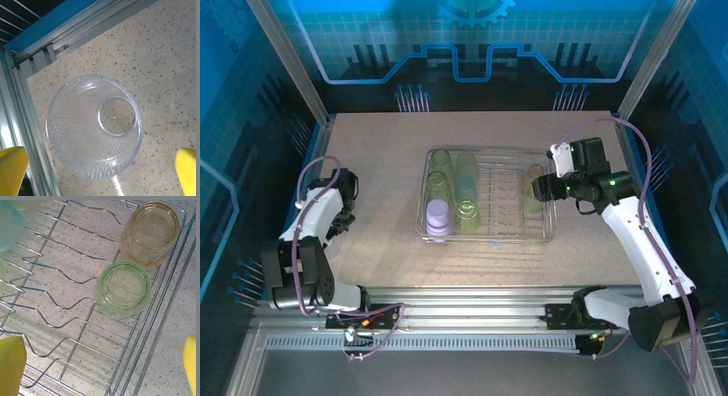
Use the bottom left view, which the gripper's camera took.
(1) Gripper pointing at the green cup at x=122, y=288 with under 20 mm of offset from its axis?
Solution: no
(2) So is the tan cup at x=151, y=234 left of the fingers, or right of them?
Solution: right
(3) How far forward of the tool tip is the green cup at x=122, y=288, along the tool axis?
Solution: 122 mm
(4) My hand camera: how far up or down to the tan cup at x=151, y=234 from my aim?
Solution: up by 3 mm
